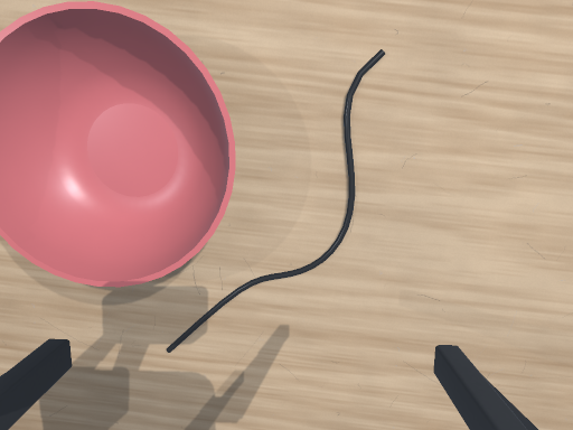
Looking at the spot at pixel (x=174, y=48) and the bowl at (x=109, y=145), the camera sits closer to the spot at pixel (x=174, y=48).
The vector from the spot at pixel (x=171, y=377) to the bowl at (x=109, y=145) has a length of 15.5cm.
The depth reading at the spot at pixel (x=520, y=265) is 23.1cm.
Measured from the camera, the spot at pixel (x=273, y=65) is 21.4cm away.
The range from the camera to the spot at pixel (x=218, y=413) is 26.1cm.
